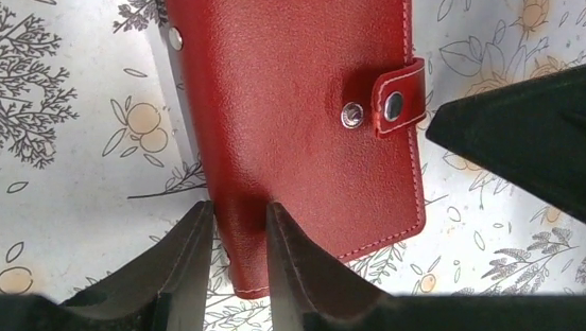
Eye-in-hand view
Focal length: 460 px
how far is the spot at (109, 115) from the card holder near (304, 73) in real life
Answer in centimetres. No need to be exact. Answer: I'd say 6 cm.
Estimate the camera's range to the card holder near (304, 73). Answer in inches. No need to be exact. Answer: It's 6 in away.
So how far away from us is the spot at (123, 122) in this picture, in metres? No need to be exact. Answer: It's about 0.13 m away.
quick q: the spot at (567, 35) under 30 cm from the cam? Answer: yes
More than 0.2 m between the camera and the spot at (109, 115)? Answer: no
